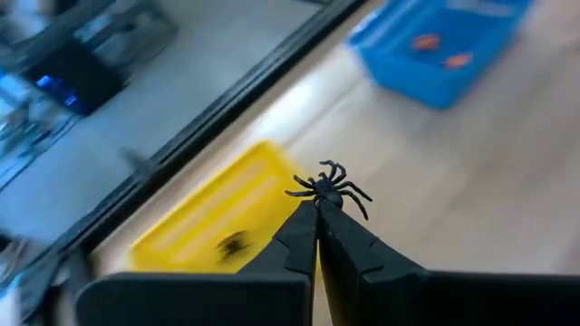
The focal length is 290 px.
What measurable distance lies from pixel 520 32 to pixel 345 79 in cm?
17.7

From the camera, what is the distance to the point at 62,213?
1874 mm

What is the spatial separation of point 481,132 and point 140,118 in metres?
2.288

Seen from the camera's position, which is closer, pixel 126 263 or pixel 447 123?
pixel 447 123

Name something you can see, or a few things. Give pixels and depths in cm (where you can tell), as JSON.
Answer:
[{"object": "yellow basket", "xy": [208, 225], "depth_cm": 26.9}, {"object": "black spider trinket", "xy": [330, 188]}]

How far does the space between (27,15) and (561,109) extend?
121.15 inches

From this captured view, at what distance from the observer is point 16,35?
2162 mm

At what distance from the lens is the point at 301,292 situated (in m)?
0.034

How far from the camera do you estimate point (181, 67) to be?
7.580 feet

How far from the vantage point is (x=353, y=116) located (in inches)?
12.13

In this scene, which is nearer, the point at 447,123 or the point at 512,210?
the point at 512,210

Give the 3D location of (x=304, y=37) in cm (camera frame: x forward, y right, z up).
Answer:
(39.1, 1.8, 17.1)

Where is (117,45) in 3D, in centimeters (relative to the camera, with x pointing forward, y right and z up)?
(259.6, -155.7, 106.9)

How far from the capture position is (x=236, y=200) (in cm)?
27.1

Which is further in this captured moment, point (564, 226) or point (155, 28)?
point (155, 28)

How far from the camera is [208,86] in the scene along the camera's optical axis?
203.0cm

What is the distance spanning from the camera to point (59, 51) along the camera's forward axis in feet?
7.058

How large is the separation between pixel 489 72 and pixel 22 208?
9.138 feet
